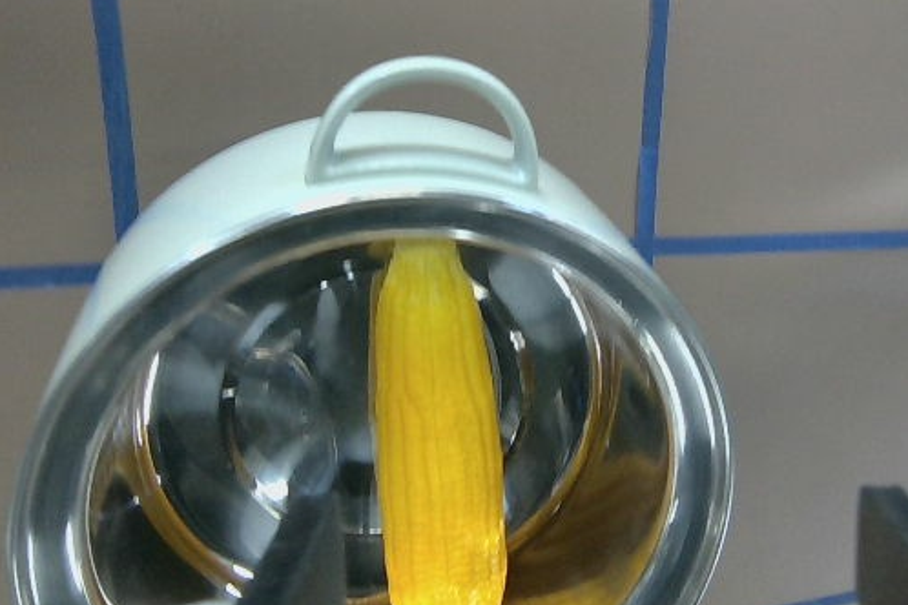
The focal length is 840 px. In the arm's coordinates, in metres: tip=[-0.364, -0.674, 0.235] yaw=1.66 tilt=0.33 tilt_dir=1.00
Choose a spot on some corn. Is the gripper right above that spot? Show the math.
Corn: at (438, 445)
Spot straight below the gripper: (449, 244)
Gap right in the image ≈ -0.010 m
Gap up in the image ≈ -0.073 m
Image right, in the arm's axes = (cos(yaw), sin(yaw)) = (cos(1.66), sin(1.66)) = (-0.089, 0.996)
Image up, in the arm's axes = (-sin(yaw), cos(yaw)) = (-0.996, -0.089)
Move = gap right × image right + gap up × image up = -0.010 × (-0.089, 0.996) + (-0.073) × (-0.996, -0.089) = (0.074, -0.003) m
New position = tip + move = (-0.364, -0.674) + (0.074, -0.003) = (-0.290, -0.677) m
Length of the move = √(0.074² + (-0.003)²) = 0.074 m
Lined up (within 0.02 m)? 0.074 ≥ 0.02, so no
